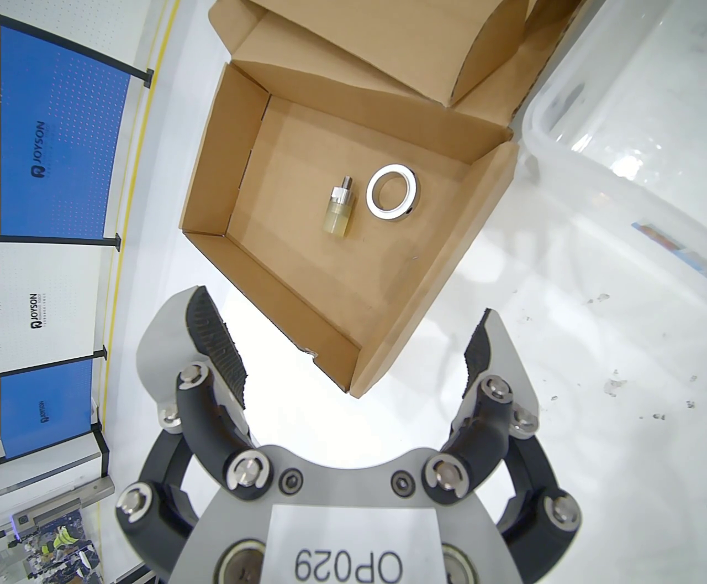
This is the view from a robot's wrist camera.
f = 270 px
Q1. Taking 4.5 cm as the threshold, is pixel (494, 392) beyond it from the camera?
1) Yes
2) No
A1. 1) Yes

